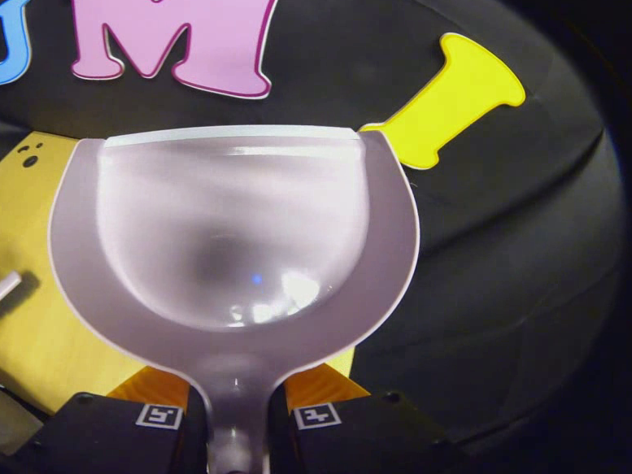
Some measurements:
Q: Guess how far the dustpan seen at 233,238 is from the lens.
1: 9.1 cm
2: 5.6 cm
3: 24.3 cm
4: 14.9 cm
A: 4: 14.9 cm
Q: From this vantage point, how far off is pixel 290,180?
1: 16.0 cm
2: 28.6 cm
A: 1: 16.0 cm
Q: Tell me how far it is between pixel 104,317 and the dustpan seen at 233,238.
1: 5.5 cm
2: 9.0 cm
A: 2: 9.0 cm
